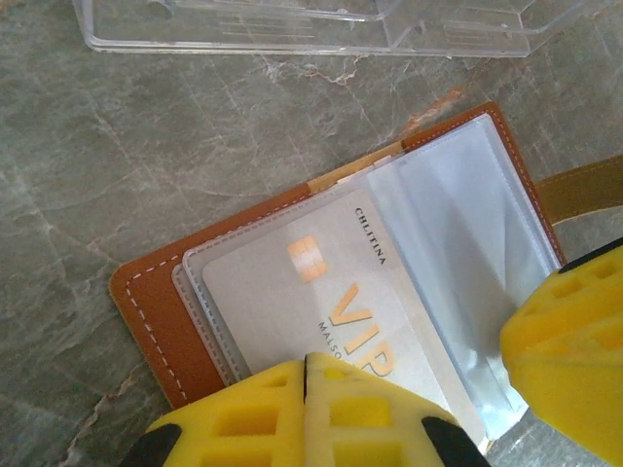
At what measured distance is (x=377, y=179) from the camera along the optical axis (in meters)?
0.120

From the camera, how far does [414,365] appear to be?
0.112 meters

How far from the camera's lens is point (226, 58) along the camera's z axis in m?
0.108

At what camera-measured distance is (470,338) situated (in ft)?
0.411

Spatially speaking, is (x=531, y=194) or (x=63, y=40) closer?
(x=63, y=40)

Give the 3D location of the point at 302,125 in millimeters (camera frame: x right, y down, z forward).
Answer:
(-1, -33, 117)

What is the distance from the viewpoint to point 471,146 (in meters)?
0.144

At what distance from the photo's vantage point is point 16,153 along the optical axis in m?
0.080

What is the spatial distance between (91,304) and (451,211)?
4.37 inches

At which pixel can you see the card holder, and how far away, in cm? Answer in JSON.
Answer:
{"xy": [157, 311], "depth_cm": 8.7}

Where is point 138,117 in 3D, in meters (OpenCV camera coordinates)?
(-0.041, -0.029, 0.094)

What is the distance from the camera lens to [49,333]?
78 mm

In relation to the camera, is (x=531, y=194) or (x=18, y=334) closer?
(x=18, y=334)

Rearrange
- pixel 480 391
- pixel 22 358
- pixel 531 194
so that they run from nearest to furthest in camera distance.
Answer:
1. pixel 22 358
2. pixel 480 391
3. pixel 531 194

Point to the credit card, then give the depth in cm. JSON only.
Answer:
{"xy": [321, 303], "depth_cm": 10.2}

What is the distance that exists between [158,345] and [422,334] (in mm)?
75

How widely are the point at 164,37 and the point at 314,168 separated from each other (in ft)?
0.176

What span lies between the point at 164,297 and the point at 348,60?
0.098m

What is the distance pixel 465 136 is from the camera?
14.4 centimetres
